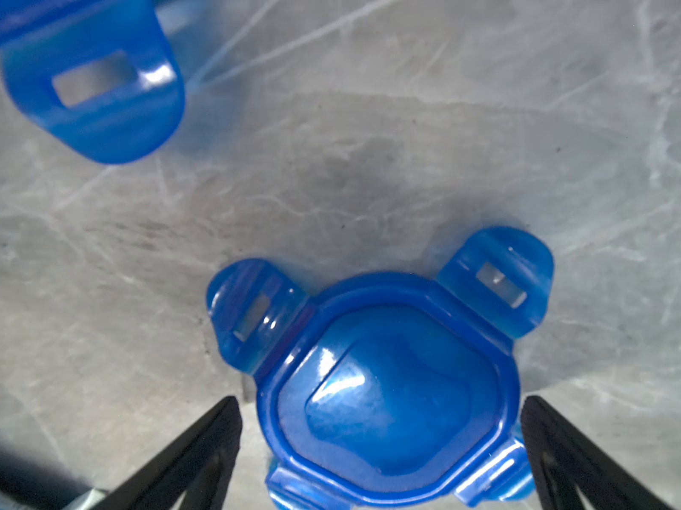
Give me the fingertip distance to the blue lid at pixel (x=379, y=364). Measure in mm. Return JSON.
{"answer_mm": 17}

